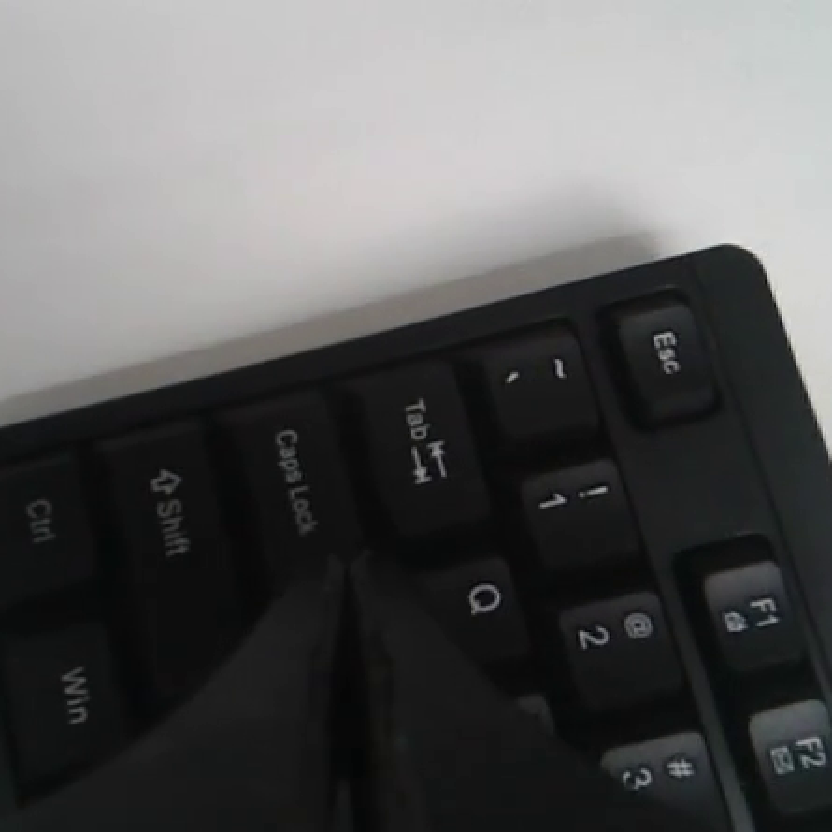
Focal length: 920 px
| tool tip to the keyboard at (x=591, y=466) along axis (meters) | 0.022 |
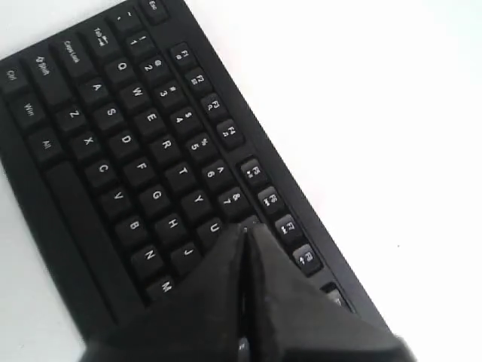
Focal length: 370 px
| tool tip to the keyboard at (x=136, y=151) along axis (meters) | 0.106 |
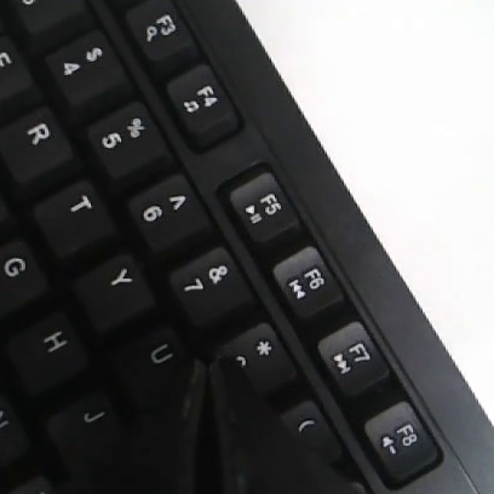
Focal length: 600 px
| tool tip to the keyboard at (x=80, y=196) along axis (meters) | 0.031 |
